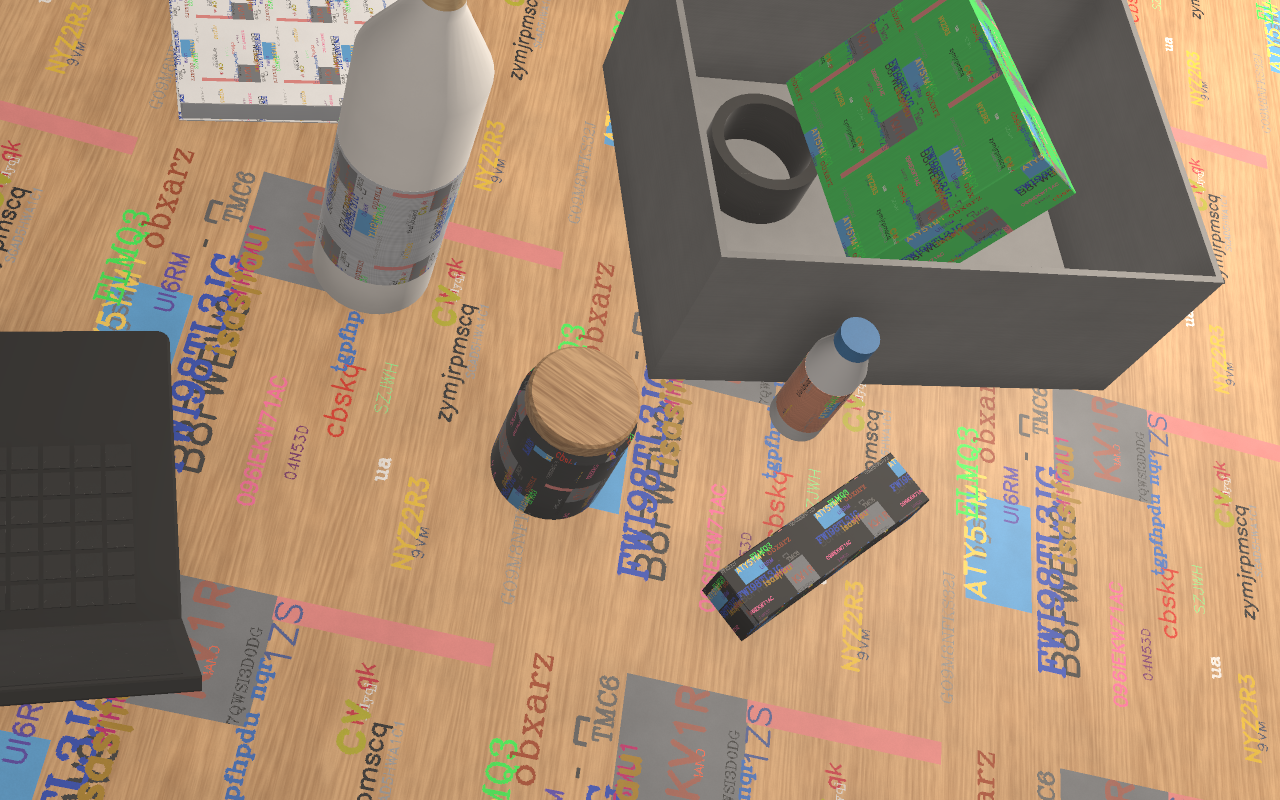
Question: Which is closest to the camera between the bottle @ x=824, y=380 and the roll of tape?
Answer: bottle

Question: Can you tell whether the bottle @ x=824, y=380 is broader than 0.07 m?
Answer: No

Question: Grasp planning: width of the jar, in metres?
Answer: 0.079

